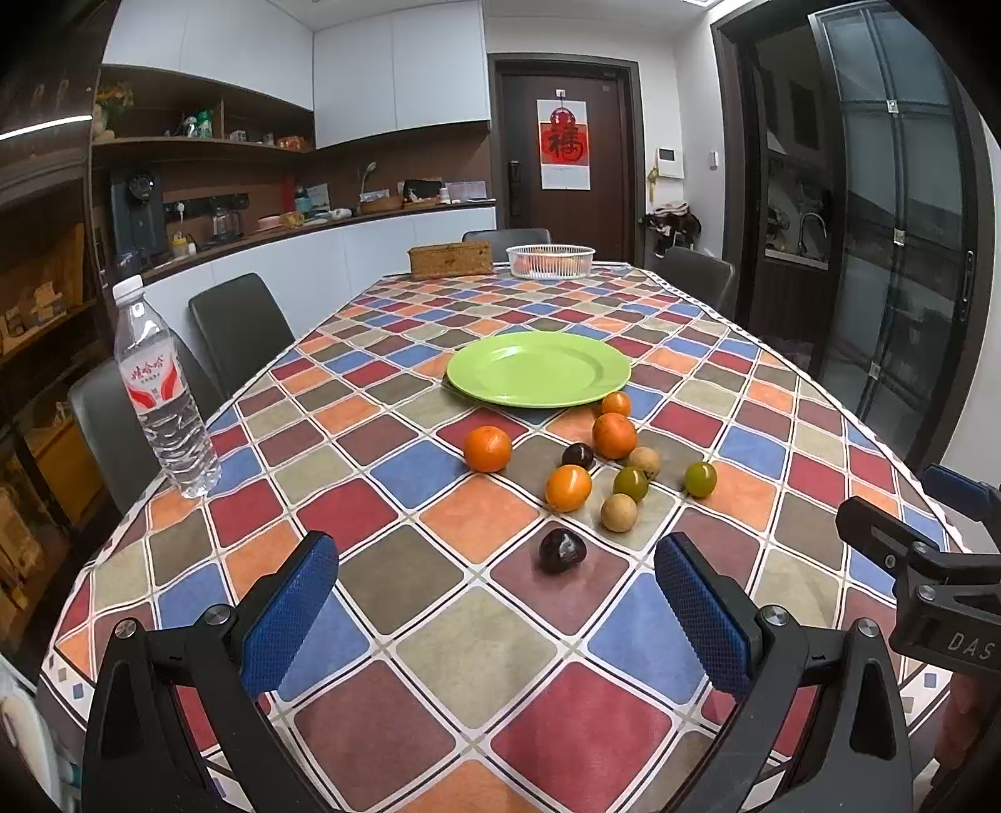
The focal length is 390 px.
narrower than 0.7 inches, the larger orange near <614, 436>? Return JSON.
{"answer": false}
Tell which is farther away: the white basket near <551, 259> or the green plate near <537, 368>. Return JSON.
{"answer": "white basket"}
